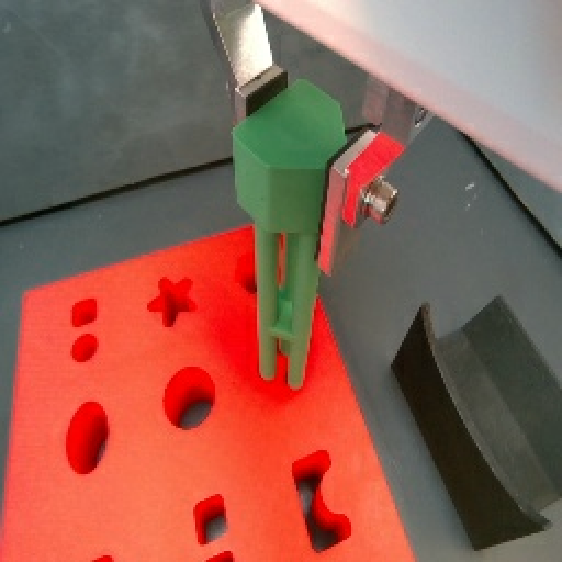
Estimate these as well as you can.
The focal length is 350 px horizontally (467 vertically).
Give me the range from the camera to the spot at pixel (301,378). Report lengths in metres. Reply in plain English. Roughly 0.218 meters from the viewpoint.
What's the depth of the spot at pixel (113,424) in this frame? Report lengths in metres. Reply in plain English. 0.232 meters from the camera.
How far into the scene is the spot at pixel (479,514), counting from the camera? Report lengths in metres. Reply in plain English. Estimated at 0.235 meters.
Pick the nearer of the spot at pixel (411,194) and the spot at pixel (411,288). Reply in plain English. The spot at pixel (411,288), I think.
